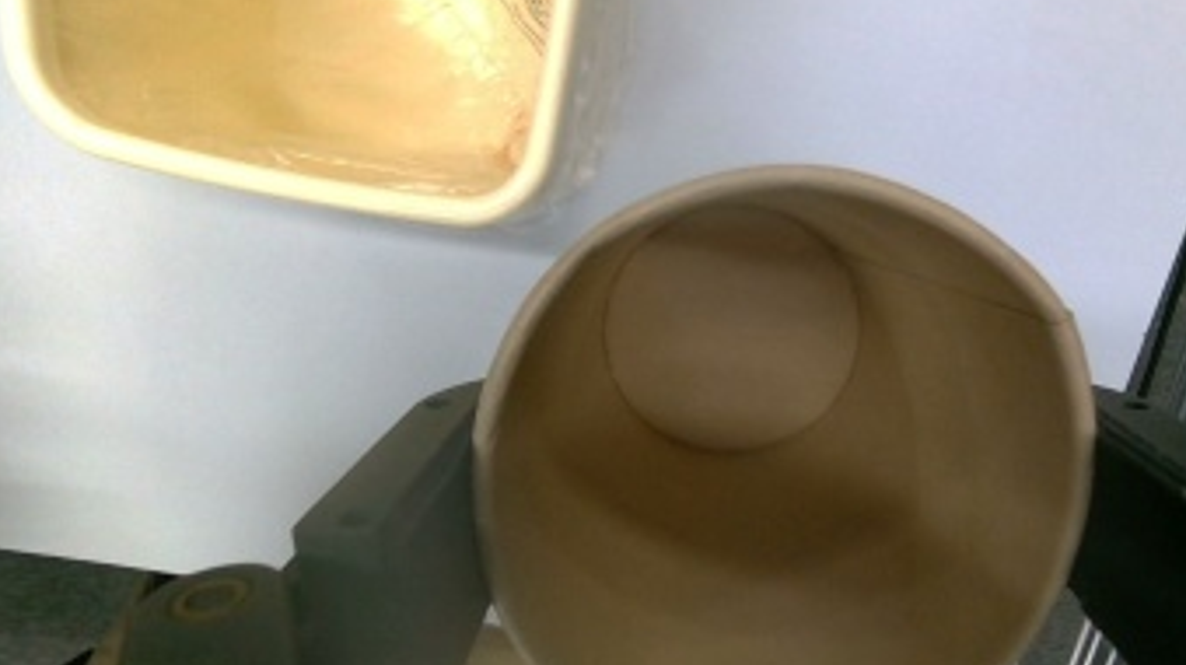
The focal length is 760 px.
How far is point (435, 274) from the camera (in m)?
0.38
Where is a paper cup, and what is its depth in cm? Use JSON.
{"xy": [788, 467], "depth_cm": 14.5}
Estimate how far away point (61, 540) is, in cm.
41.6
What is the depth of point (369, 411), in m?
0.40
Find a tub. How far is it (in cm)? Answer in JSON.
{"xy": [295, 78], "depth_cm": 34.1}
